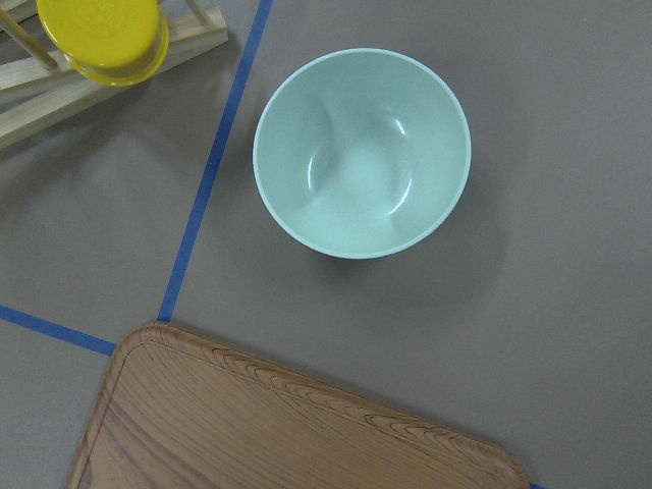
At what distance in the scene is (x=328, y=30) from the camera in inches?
14.48

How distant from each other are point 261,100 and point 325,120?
6.3 centimetres

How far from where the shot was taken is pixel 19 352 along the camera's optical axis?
1.182 ft

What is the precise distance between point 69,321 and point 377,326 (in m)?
0.232

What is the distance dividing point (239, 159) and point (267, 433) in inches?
7.82

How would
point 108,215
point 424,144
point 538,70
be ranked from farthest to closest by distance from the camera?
point 108,215
point 538,70
point 424,144

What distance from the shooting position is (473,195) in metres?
0.338

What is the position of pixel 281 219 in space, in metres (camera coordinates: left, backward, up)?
(0.028, -0.292, 0.017)

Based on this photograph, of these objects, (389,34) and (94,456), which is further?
(389,34)

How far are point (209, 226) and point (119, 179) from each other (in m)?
0.084

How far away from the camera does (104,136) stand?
0.377m

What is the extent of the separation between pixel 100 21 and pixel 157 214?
0.136 m

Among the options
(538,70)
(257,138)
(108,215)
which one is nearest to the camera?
(257,138)

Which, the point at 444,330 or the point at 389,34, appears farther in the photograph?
the point at 389,34

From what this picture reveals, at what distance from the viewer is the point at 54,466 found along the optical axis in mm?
345

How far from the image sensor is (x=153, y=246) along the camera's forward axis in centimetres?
36.0

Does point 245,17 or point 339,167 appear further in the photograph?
point 245,17

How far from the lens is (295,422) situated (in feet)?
1.041

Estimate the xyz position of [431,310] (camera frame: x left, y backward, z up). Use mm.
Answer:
(-73, -330, -44)

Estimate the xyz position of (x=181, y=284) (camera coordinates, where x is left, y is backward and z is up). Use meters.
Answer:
(0.108, -0.353, -0.028)

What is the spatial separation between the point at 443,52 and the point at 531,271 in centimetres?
17.4

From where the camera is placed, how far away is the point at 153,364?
0.335 meters

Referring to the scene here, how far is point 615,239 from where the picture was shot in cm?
32.3
